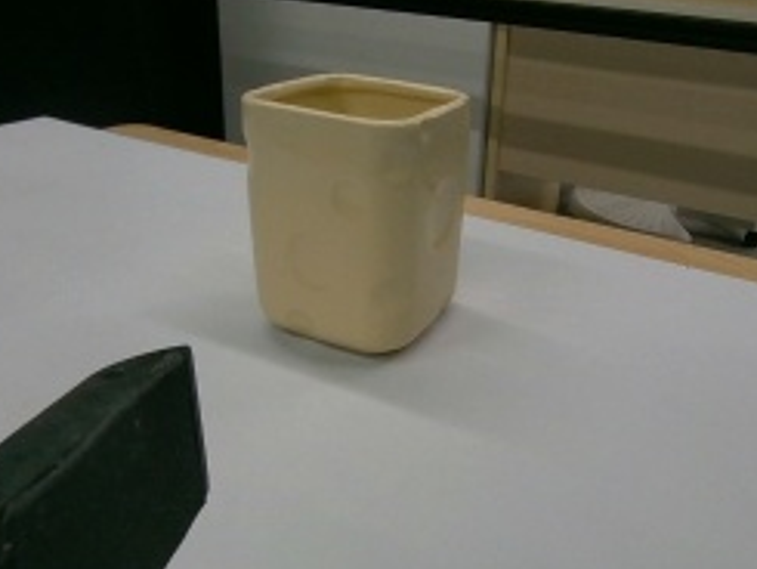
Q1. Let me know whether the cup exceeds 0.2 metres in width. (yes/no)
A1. no

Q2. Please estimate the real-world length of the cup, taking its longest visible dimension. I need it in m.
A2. 0.135 metres

